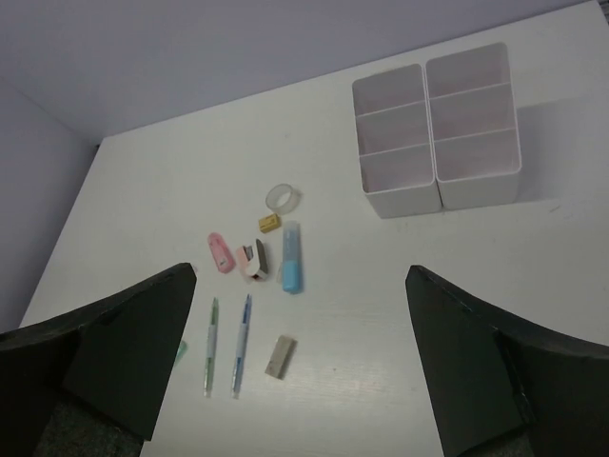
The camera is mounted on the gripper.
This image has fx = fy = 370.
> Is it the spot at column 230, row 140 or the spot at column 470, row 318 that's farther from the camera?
The spot at column 230, row 140.
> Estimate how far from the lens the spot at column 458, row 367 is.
97 millimetres.
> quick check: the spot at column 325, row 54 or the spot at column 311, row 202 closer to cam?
The spot at column 311, row 202.
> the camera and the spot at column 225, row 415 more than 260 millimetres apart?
Yes.
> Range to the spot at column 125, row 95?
848 millimetres.
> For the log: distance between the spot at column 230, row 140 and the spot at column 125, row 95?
300 millimetres.
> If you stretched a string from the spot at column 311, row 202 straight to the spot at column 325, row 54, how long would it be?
308 millimetres.
